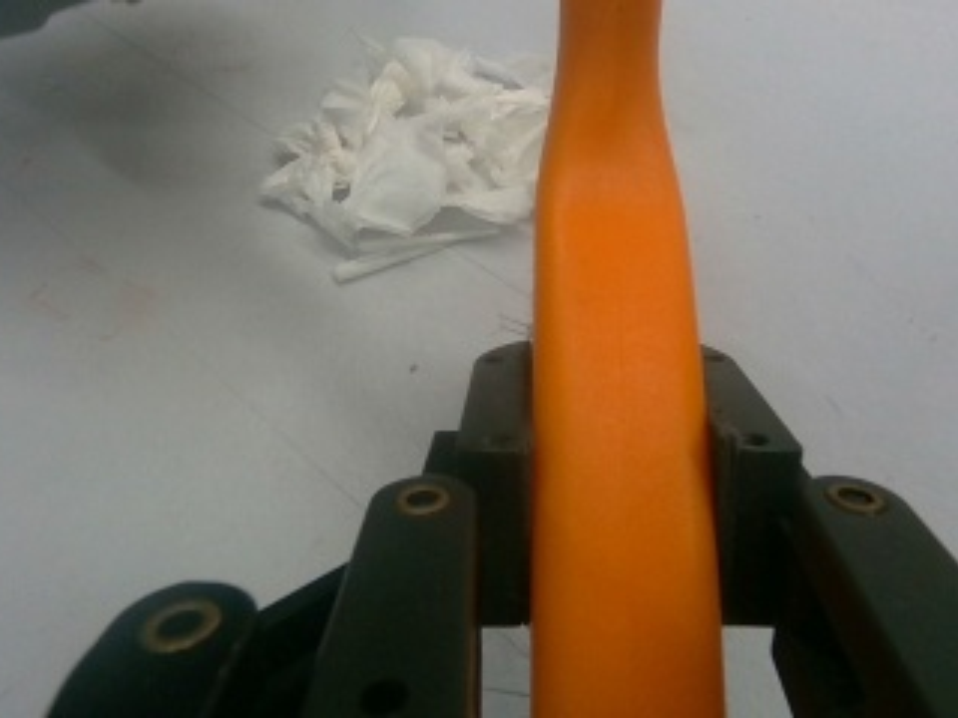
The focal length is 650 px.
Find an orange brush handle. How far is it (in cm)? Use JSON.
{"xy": [627, 620], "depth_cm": 7.4}
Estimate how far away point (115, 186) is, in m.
0.272
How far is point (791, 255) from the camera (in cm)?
23.9
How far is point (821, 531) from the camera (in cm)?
6.7
